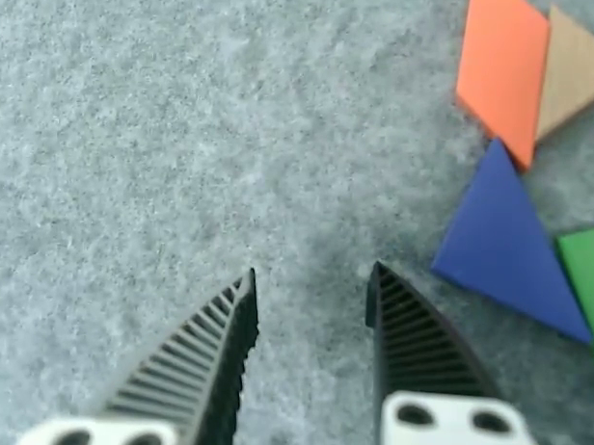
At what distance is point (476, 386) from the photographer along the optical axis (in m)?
0.085

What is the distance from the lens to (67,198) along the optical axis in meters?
0.191

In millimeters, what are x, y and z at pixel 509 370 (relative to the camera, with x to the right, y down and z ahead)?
(64, 45, 135)

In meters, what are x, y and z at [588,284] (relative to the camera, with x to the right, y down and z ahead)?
(0.078, 0.017, 0.120)

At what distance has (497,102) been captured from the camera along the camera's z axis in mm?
142

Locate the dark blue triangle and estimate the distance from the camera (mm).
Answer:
(507, 254), 126 mm

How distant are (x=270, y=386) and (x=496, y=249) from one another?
0.280 feet

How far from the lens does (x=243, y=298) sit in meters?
0.115

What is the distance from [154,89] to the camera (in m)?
0.183

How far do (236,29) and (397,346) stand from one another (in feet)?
0.449

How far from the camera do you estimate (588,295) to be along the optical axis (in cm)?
11.9

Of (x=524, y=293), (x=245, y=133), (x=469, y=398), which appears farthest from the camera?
(x=245, y=133)

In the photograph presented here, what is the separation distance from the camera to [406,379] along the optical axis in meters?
0.089

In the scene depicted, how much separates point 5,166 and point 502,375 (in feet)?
0.730

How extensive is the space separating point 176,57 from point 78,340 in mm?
123

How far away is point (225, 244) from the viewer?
0.161m

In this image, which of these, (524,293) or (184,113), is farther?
(184,113)
